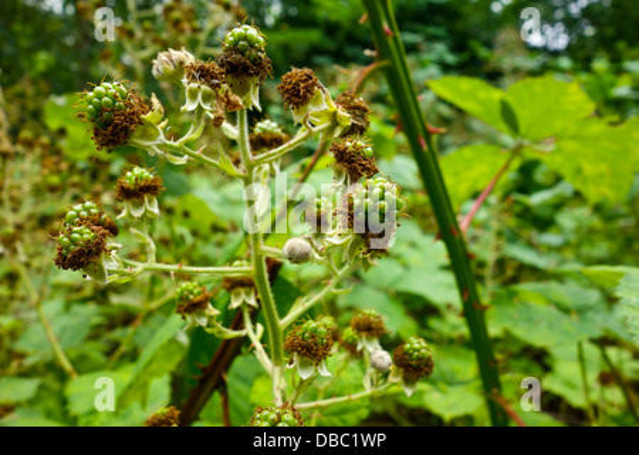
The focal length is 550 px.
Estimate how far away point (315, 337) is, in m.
0.15
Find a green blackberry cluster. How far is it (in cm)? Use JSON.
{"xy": [276, 417], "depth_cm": 12.8}
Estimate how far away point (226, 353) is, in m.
0.19
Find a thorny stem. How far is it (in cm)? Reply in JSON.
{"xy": [260, 260], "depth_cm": 14.9}
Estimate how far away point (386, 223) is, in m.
0.14
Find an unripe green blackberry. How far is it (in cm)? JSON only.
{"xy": [310, 347], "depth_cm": 15.0}
